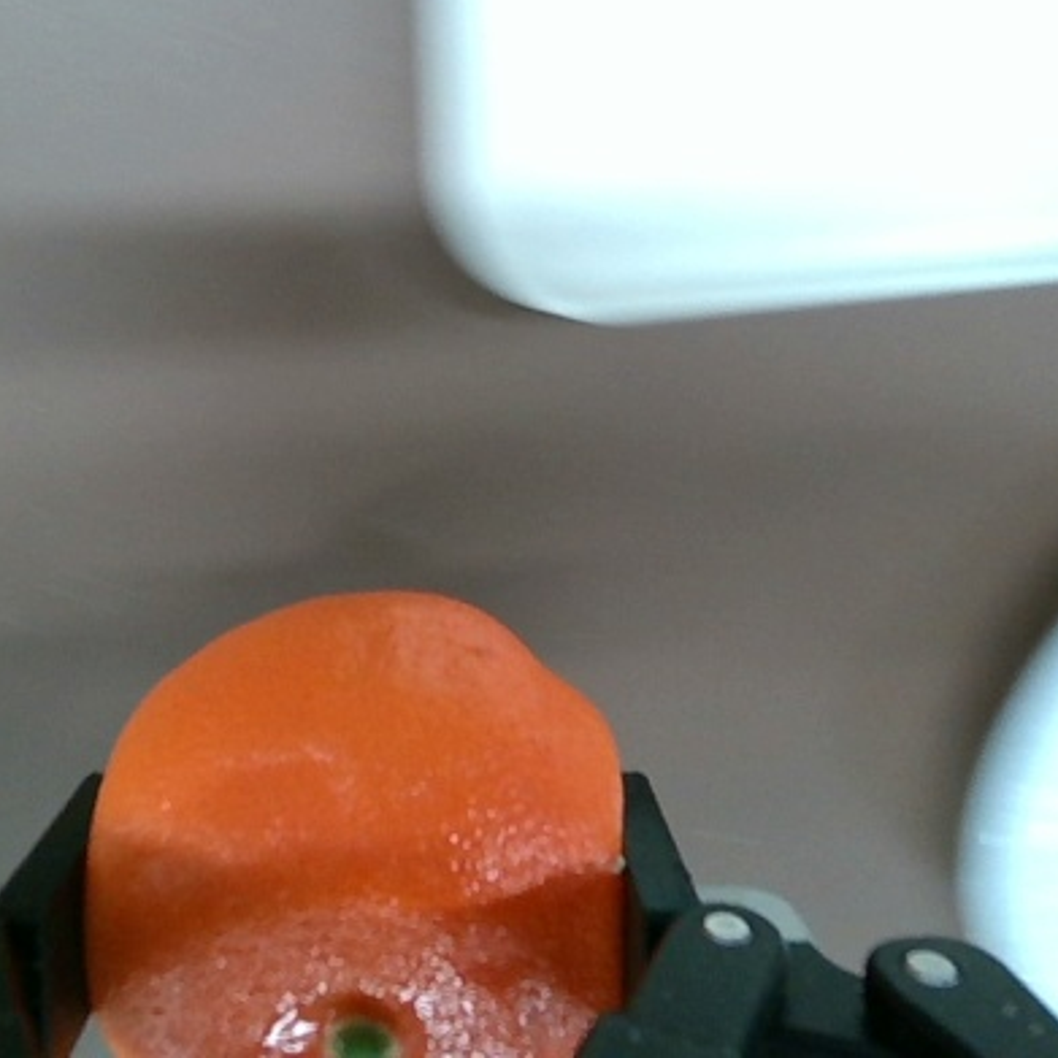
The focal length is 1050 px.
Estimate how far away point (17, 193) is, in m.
0.230
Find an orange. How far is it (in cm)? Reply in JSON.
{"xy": [353, 856], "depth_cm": 11.5}
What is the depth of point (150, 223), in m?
0.237
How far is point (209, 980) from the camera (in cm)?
11.5
